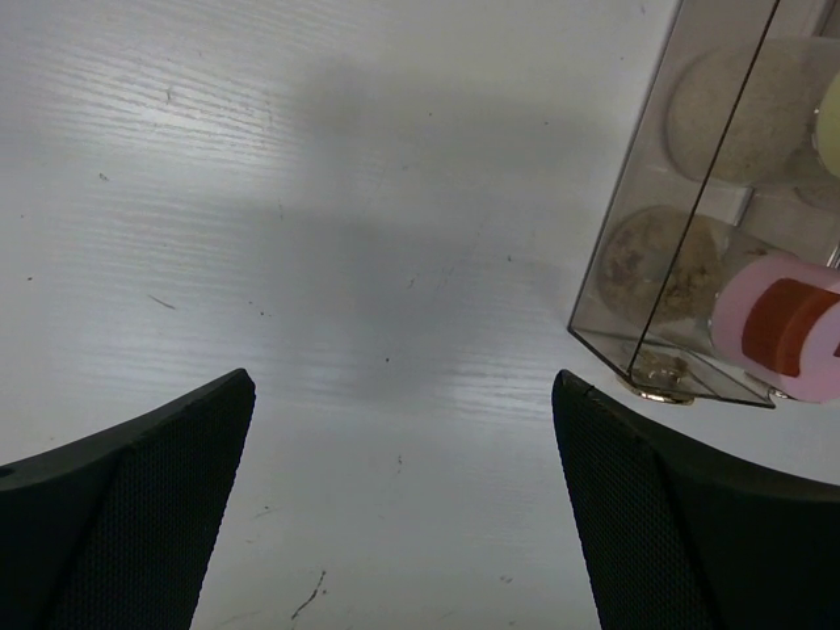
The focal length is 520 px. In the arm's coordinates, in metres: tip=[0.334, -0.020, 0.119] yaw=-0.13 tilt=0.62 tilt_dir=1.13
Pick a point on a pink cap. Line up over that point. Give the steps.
Pink cap: at (777, 311)
Going straight down, the gripper lands at: (362, 289)
Offset right in the image ≈ 0.135 m
Offset up in the image ≈ 0.011 m (as if seen from straight overhead; perspective puts the point's pixel below the landing spot)
Image right, in the arm's axes = (cos(yaw), sin(yaw)) = (cos(-0.13), sin(-0.13)) = (0.992, -0.130)
Image up, in the arm's axes = (-sin(yaw), cos(yaw)) = (0.130, 0.992)
Move = offset right · image right + offset up · image up = 0.135 · (0.992, -0.130) + 0.011 · (0.130, 0.992) = (0.135, -0.007) m
Goal = tip + move = (0.334, -0.020) + (0.135, -0.007) = (0.469, -0.027) m
Distance to move = √(0.135² + (-0.007)²) = 0.135 m
Lined up to begin with (within 0.02 m)? 0.135 ≥ 0.02, so no
